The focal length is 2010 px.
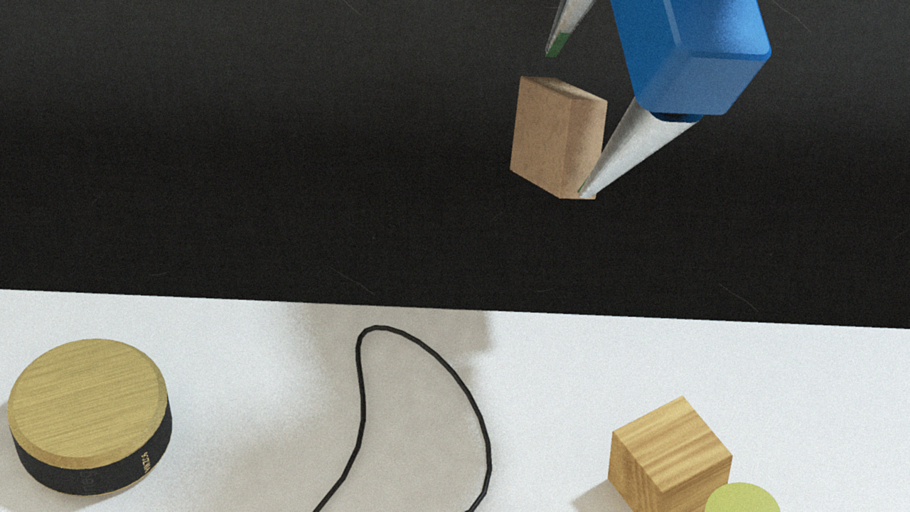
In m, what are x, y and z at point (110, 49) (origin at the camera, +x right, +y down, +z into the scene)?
(-0.200, -0.120, 1.166)

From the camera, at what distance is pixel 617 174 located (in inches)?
40.33

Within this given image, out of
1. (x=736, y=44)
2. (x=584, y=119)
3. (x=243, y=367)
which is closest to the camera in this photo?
(x=736, y=44)

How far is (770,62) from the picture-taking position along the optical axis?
1.14m

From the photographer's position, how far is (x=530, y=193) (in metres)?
1.24

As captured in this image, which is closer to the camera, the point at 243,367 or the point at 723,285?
the point at 243,367

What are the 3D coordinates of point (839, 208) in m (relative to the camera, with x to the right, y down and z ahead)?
(0.237, -0.029, 1.237)

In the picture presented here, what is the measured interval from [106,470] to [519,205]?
333 mm

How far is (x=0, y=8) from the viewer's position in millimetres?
1145

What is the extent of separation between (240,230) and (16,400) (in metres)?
0.26

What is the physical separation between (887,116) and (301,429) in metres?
0.39

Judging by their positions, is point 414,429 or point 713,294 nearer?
point 414,429

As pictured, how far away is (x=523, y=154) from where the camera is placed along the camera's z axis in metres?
1.10

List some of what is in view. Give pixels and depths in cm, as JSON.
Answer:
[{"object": "can", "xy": [90, 417], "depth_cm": 106.0}]

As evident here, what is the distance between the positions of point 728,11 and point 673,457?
0.789 ft

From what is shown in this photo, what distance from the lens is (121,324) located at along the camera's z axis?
114.4 cm

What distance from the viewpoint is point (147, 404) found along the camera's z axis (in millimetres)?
1065

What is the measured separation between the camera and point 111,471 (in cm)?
105.2
